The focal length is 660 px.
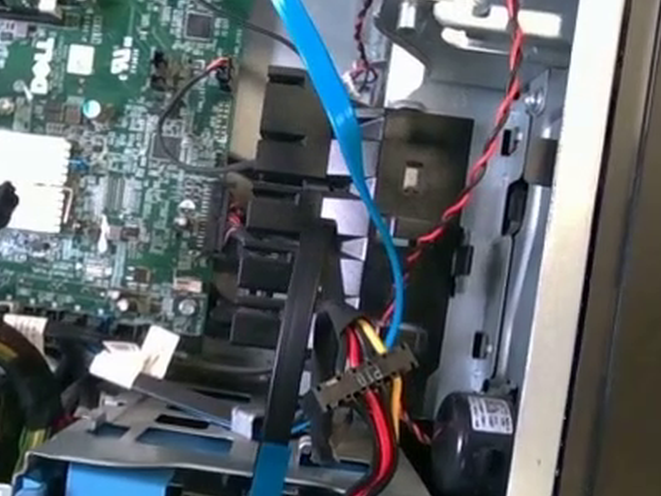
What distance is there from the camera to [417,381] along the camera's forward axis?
0.726 ft

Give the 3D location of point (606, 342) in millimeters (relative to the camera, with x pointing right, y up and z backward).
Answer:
(65, -22, -158)

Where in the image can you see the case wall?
(606, 218)

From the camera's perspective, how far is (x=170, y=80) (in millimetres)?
306

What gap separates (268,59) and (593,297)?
208 millimetres

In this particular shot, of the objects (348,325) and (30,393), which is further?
(30,393)

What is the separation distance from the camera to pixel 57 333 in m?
0.247

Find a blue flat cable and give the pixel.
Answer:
[335, 97]

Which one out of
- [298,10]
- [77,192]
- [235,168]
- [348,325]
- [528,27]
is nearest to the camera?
[348,325]

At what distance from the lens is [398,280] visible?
0.653ft

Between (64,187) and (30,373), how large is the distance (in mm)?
101

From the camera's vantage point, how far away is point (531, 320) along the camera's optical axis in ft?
0.524

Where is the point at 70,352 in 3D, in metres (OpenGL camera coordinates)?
(-0.102, -0.041, -0.248)

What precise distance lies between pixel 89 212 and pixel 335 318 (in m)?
0.191

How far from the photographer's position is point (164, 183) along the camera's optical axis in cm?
30.4

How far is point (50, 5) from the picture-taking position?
0.285m

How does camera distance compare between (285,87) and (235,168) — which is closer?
(285,87)

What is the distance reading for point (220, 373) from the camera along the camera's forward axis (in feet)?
0.831

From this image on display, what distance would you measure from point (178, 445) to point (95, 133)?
0.169 metres
